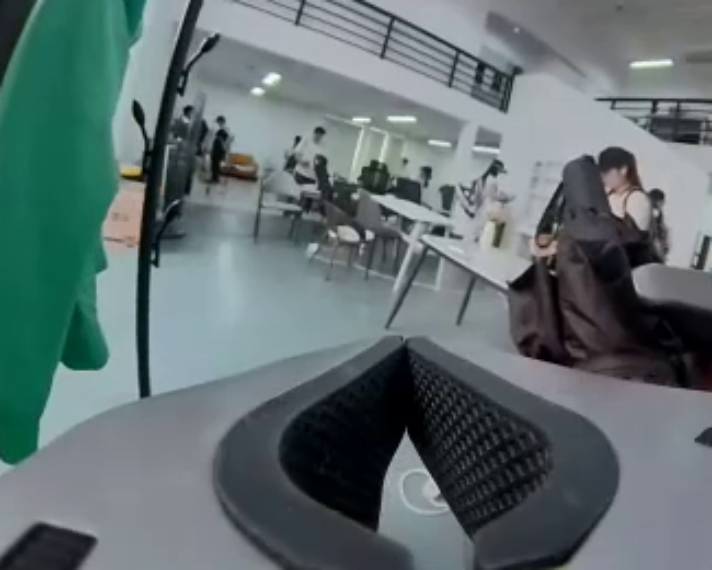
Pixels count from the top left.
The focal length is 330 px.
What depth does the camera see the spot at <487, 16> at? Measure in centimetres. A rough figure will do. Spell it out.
four hundred sixty-three centimetres
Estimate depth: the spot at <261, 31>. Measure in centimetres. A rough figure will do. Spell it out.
three hundred seventy-five centimetres
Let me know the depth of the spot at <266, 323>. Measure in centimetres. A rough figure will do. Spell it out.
two hundred thirty-three centimetres
